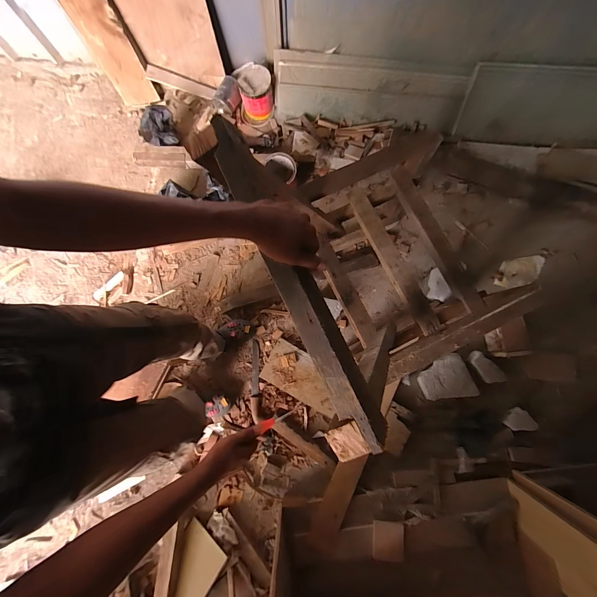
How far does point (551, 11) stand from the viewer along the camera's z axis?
3.408ft

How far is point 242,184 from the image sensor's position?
0.46 metres

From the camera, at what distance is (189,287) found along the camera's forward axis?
4.266 ft

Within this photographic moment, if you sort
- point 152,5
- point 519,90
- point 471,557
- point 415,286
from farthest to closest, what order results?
point 519,90 → point 152,5 → point 471,557 → point 415,286

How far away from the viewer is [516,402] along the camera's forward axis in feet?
3.90

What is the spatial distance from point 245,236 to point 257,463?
1.10m

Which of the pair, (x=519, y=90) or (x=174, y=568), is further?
(x=519, y=90)

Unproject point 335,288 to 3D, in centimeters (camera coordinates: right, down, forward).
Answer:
(12.0, -3.2, 93.9)

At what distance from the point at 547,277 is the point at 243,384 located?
4.890 ft

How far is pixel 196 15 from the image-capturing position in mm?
1132

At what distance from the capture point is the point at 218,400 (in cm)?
115.7

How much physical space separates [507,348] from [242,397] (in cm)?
114.5

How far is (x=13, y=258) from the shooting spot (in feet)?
4.55

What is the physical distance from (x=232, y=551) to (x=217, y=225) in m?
1.26

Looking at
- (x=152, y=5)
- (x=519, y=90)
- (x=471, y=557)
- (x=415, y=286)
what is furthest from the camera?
(x=519, y=90)

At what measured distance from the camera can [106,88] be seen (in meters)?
1.53

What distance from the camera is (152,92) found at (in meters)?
1.41

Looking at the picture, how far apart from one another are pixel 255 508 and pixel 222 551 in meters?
0.17

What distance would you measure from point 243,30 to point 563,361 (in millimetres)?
2048

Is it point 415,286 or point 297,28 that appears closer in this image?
point 415,286

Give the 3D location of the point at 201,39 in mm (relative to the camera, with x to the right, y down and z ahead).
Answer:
(-422, -1128, 1239)

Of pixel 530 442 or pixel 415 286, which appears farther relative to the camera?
pixel 530 442

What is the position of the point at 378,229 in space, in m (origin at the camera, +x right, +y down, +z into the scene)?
(0.273, -0.235, 0.970)
